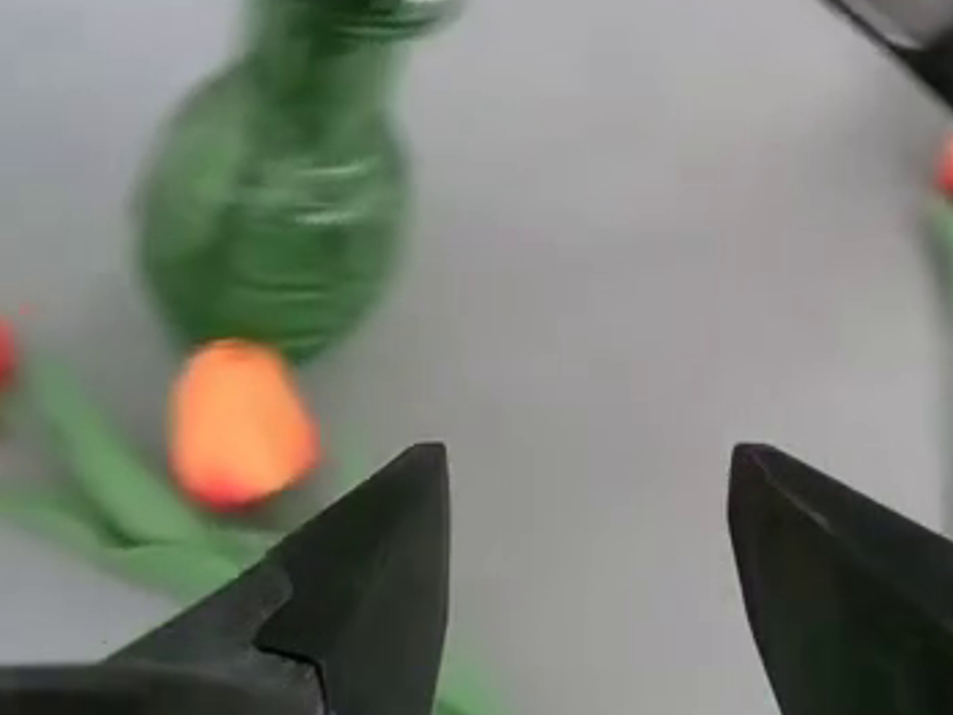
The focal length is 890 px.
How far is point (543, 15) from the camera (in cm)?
44.3
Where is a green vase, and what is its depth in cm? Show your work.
Pixel: (272, 198)
Edge pixels: (166, 126), (408, 186)
Span in the image = sqrt((408 - 166)^2 + (186 - 126)^2) = 249 px
Physical span: about 6.2 cm
Distance = focal length * physical span / span in the image = 890 * 6.2 / 249 = 22.2 cm
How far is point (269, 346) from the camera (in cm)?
24.4
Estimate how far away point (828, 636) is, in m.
0.080
